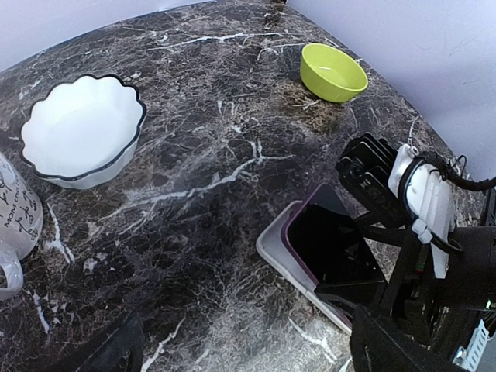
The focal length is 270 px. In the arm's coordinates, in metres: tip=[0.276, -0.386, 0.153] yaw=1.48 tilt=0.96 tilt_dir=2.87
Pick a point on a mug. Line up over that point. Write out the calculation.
Mug: at (21, 209)
Where the gripper would land: (207, 326)
Error right in the image ≈ -0.168 m
Error up in the image ≈ 0.069 m
Image right, in the arm's axes = (cos(yaw), sin(yaw)) = (cos(1.48), sin(1.48)) = (0.091, 0.996)
Image up, in the arm's axes = (-sin(yaw), cos(yaw)) = (-0.996, 0.091)
Move = error right * image right + error up * image up = -0.168 * (0.091, 0.996) + 0.069 * (-0.996, 0.091) = (-0.084, -0.161) m
Target = tip + move = (0.276, -0.386) + (-0.084, -0.161) = (0.192, -0.547) m
Length of the move = sqrt((-0.084)^2 + (-0.161)^2) = 0.182 m
Lined up before moving (within 0.02 m)? 0.182 >= 0.02, so no
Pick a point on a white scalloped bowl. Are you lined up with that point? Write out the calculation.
White scalloped bowl: at (80, 136)
Where the gripper would land: (207, 326)
Error right in the image ≈ -0.157 m
Error up in the image ≈ 0.179 m
Image right, in the arm's axes = (cos(yaw), sin(yaw)) = (cos(1.48), sin(1.48)) = (0.091, 0.996)
Image up, in the arm's axes = (-sin(yaw), cos(yaw)) = (-0.996, 0.091)
Move = error right * image right + error up * image up = -0.157 * (0.091, 0.996) + 0.179 * (-0.996, 0.091) = (-0.193, -0.140) m
Target = tip + move = (0.276, -0.386) + (-0.193, -0.140) = (0.083, -0.526) m
Length of the move = sqrt((-0.193)^2 + (-0.140)^2) = 0.238 m
Lined up (within 0.02 m)? 0.238 >= 0.02, so no
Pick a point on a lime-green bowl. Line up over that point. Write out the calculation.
Lime-green bowl: at (333, 65)
Where the gripper would land: (207, 326)
Error right in the image ≈ 0.182 m
Error up in the image ≈ 0.375 m
Image right, in the arm's axes = (cos(yaw), sin(yaw)) = (cos(1.48), sin(1.48)) = (0.091, 0.996)
Image up, in the arm's axes = (-sin(yaw), cos(yaw)) = (-0.996, 0.091)
Move = error right * image right + error up * image up = 0.182 * (0.091, 0.996) + 0.375 * (-0.996, 0.091) = (-0.357, 0.215) m
Target = tip + move = (0.276, -0.386) + (-0.357, 0.215) = (-0.081, -0.171) m
Length of the move = sqrt((-0.357)^2 + 0.215^2) = 0.417 m
Lined up before moving (within 0.02 m)? 0.417 >= 0.02, so no
